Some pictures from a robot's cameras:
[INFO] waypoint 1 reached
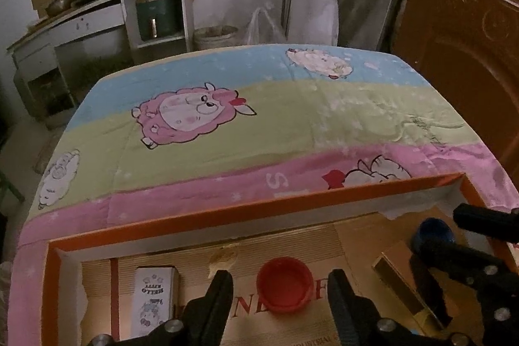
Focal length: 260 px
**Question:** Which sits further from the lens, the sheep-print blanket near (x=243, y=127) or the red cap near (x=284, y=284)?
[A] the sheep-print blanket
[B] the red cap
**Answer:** A

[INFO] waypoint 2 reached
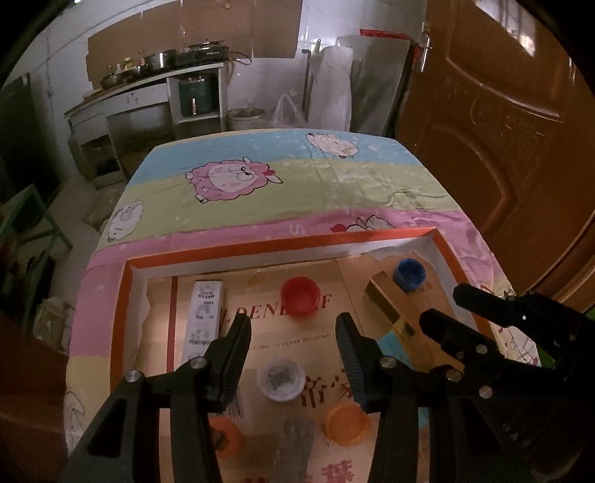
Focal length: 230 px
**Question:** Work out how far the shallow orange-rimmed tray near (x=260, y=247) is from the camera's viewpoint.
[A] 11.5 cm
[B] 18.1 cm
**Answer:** B

